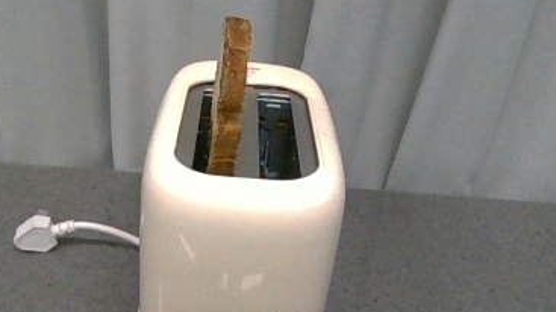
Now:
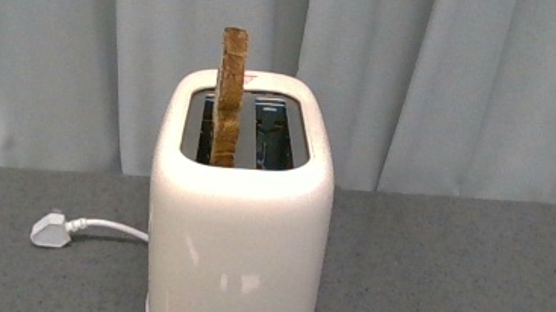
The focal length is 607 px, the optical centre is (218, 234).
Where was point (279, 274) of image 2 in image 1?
[283, 293]
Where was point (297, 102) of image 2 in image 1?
[304, 98]
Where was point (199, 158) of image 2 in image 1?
[196, 162]
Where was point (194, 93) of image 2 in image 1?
[191, 87]
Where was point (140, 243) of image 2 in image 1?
[131, 247]
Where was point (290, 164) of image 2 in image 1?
[296, 169]
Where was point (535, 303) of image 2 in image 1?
out of view
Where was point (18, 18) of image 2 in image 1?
[1, 3]
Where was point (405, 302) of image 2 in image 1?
out of view
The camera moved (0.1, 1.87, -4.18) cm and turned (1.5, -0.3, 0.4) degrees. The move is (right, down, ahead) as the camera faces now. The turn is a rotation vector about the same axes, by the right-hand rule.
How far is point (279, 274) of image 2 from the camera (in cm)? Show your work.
Match in image 1: (283, 293)
Lens distortion: small
Without the rotation = (283, 293) rotated by (-1.5, 0.3, -0.4) degrees = (287, 309)
Shift in y = 309 − 274 = 35 px
Pixels from centre = 309 − 234 = 75 px
Depth = (focal length × move down − pixels from centre × move ahead) / shift = (607 × 1.87 − 75 × (-4.18)) / 35 = (1135.09 − (-313.5)) / 35 = 1448.59 / 35 = 41.4 cm
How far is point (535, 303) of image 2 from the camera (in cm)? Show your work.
Match in image 1: out of view, so can't triangulate
Depth ≈ 56.4 cm
